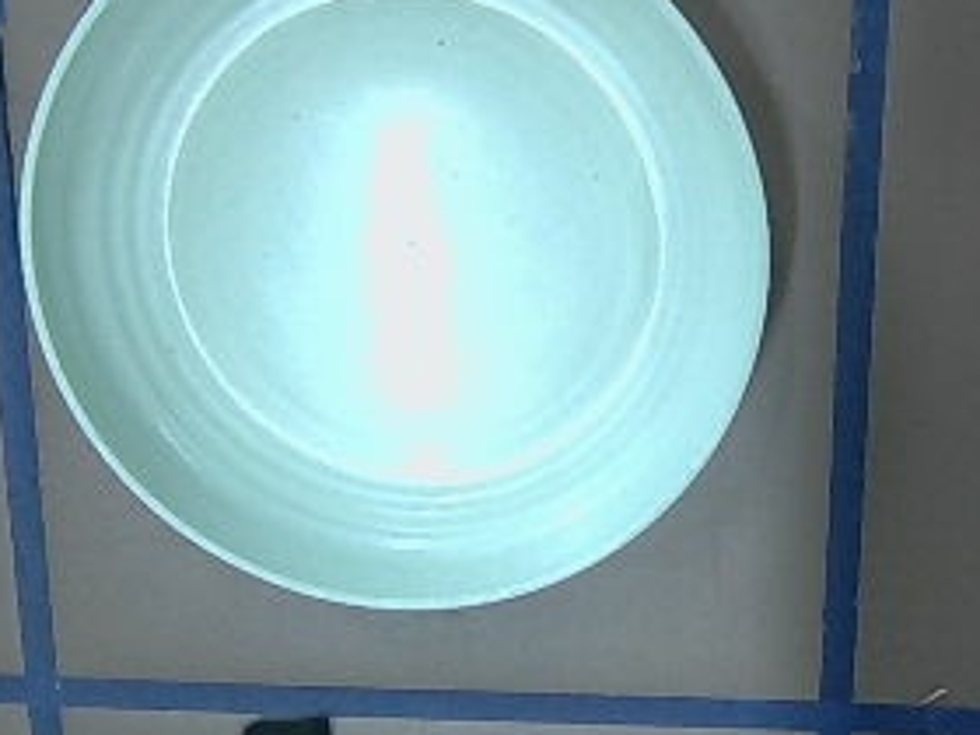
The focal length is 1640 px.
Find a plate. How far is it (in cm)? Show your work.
Pixel: (397, 211)
Edges: (22, 238), (768, 238)
Apparent size = 768 - 22 = 746 px
Physical size ~ 19.7 cm
Distance from the camera = focal length * physical size / apparent size = 1640 * 19.7 / 746 = 43.3 cm
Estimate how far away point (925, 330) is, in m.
0.457
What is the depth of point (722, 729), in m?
0.492
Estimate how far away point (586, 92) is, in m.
0.435
